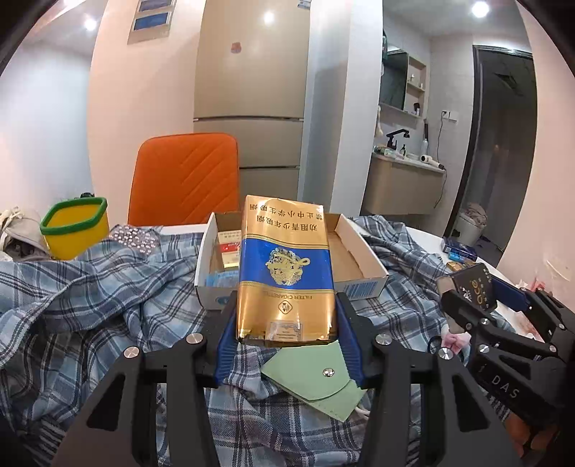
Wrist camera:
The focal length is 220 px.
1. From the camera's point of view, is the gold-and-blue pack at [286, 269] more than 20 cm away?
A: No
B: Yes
A
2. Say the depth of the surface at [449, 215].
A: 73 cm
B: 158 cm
B
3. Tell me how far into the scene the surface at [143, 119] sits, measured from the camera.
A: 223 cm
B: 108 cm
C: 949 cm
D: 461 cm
B
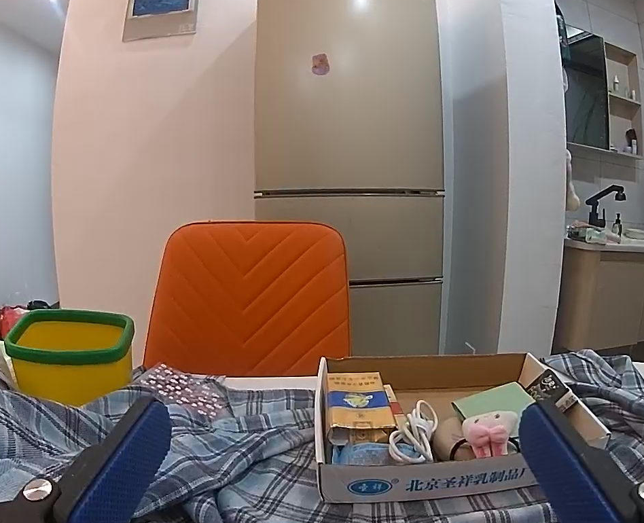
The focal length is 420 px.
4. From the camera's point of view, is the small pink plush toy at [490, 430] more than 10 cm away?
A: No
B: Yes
B
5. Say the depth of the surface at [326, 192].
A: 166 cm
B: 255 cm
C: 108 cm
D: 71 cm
C
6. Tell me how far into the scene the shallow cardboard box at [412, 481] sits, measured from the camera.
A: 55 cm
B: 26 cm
B
